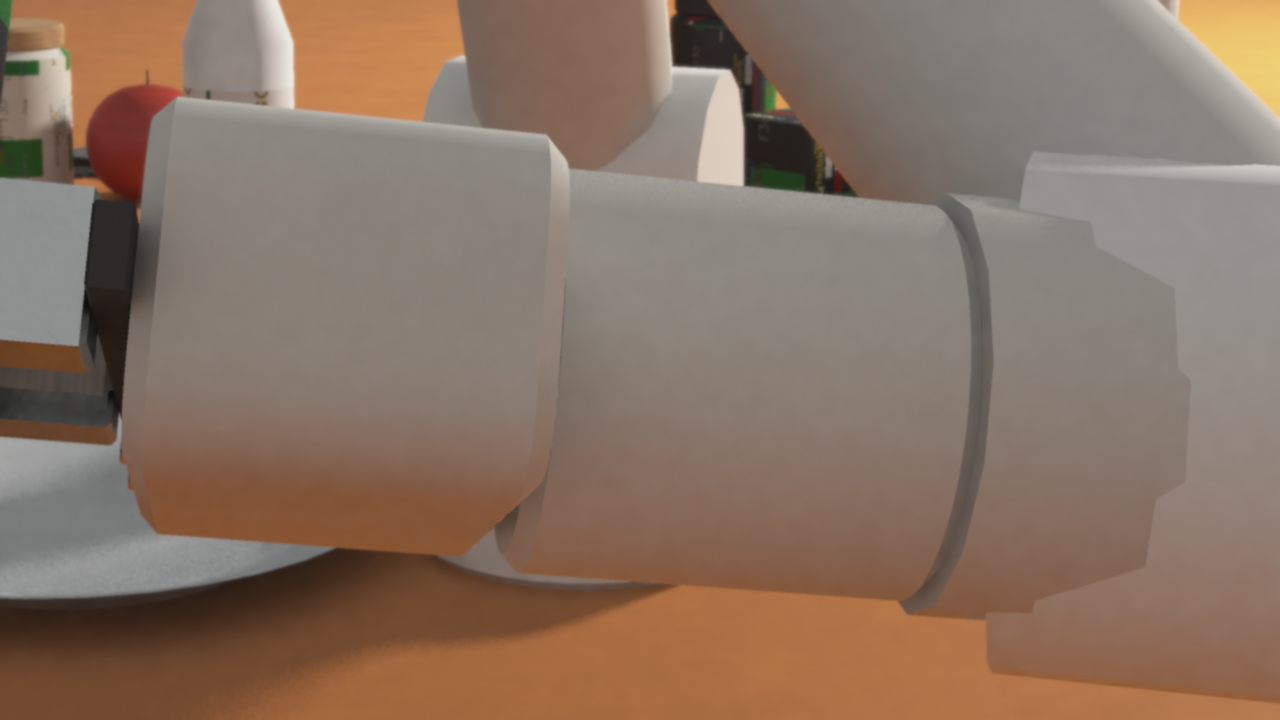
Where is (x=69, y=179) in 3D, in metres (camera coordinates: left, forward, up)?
(0.381, 1.584, 0.121)

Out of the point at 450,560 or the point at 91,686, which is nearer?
the point at 91,686

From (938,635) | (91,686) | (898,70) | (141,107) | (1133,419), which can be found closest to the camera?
(1133,419)

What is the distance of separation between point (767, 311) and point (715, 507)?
1.27 inches

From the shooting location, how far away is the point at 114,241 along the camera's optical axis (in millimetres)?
326

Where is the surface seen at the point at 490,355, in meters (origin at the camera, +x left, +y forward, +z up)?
(0.021, 0.340, 0.001)

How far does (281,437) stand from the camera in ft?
1.108

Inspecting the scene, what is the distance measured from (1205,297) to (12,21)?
1.310 m

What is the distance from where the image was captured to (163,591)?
82.1cm

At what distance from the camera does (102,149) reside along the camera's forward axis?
1.544m

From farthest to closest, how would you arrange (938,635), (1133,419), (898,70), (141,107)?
(141,107) → (938,635) → (898,70) → (1133,419)

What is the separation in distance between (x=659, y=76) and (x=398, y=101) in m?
1.245

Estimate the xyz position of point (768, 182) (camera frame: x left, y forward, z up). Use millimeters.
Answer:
(-84, 1547, 116)

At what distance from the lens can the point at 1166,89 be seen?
0.442 metres

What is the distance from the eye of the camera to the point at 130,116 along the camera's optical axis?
5.045 feet

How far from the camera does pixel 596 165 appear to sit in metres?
0.837

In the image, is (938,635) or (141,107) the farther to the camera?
(141,107)

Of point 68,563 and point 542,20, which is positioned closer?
point 542,20

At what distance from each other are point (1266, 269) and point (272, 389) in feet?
0.539

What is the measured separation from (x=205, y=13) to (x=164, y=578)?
501mm

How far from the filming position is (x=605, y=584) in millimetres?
862

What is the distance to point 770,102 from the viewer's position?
1672 mm

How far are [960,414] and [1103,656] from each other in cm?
5.8
